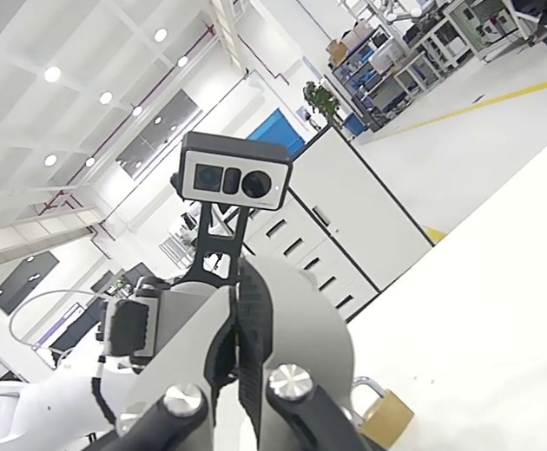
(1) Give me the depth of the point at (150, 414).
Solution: 8 centimetres.
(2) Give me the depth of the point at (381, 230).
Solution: 202 centimetres.
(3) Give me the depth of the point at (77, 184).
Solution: 582 centimetres.
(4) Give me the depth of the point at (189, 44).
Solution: 623 centimetres.
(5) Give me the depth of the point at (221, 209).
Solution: 28 centimetres.
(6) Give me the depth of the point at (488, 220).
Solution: 54 centimetres.
